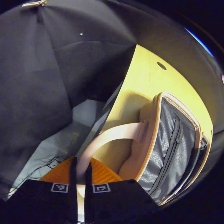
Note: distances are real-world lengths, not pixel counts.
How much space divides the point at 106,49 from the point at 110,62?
0.346 feet

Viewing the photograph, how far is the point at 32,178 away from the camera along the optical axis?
47.9cm

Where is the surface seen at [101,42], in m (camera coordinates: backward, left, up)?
(-0.362, 0.019, 0.369)

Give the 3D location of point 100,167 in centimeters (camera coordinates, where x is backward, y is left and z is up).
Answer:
(-10.1, 1.0, -7.2)

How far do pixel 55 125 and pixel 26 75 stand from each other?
18.04 inches

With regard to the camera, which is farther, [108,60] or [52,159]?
[52,159]

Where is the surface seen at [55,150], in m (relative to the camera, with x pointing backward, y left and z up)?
(-0.659, 0.429, -0.353)

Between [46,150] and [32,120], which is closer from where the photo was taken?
[32,120]

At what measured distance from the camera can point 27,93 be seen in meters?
0.277

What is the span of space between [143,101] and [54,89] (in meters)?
0.382

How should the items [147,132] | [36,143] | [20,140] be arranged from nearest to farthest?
[147,132]
[20,140]
[36,143]

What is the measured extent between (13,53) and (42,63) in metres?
0.130

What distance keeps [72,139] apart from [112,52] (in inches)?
29.50

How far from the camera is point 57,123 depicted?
0.614 m

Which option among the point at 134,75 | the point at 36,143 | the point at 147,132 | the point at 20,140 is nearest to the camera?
the point at 147,132

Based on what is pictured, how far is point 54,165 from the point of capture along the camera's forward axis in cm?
60.9

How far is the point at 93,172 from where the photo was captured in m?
0.089

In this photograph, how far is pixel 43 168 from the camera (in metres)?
0.562

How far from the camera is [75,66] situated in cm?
40.2

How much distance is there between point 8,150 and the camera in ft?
0.956

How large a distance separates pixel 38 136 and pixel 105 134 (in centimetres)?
63.0

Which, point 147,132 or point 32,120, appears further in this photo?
point 32,120

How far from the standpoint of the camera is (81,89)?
58.1 cm
